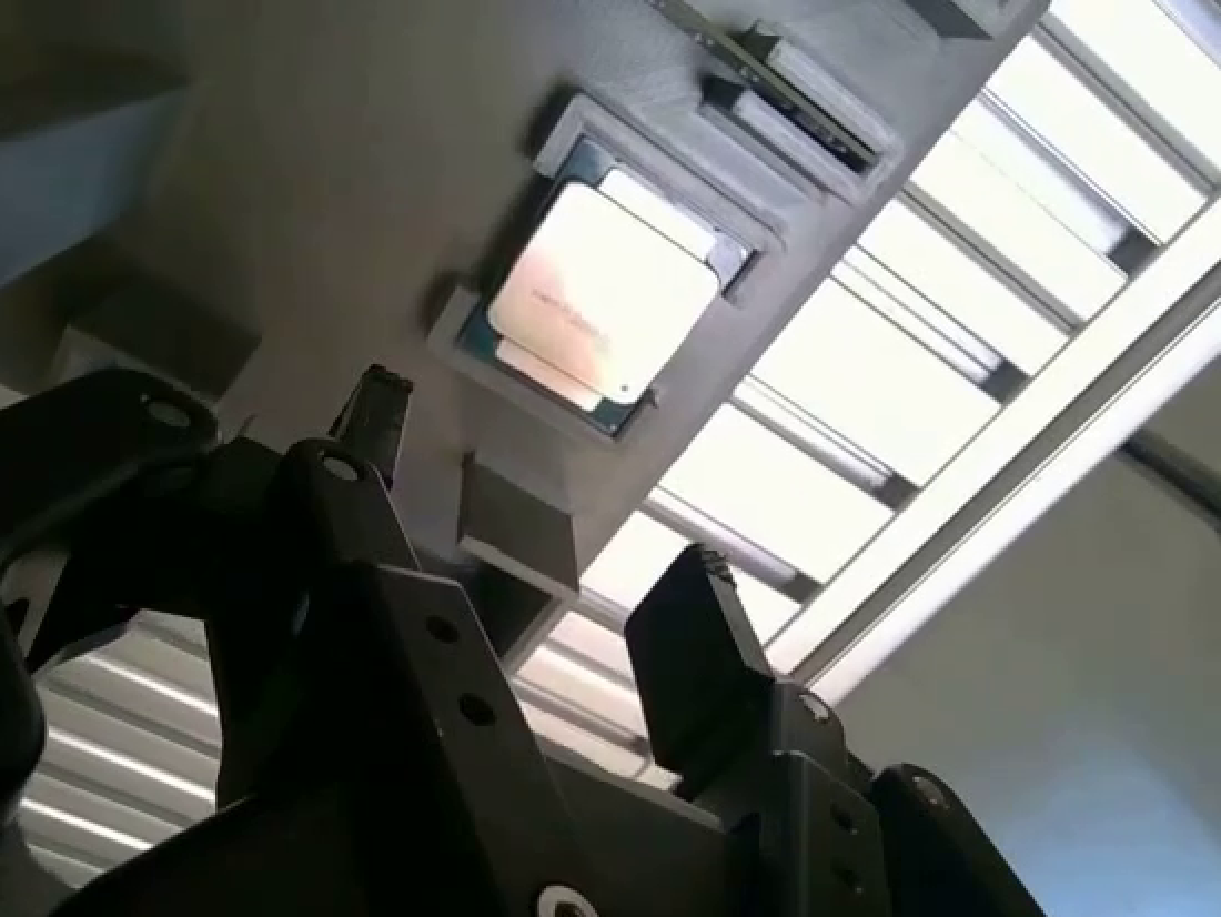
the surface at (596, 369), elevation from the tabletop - 19 mm
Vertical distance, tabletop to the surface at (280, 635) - 137 mm
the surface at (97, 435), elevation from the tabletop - 127 mm
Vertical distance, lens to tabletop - 211 mm
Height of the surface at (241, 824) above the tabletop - 164 mm
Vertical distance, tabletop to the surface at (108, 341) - 37 mm
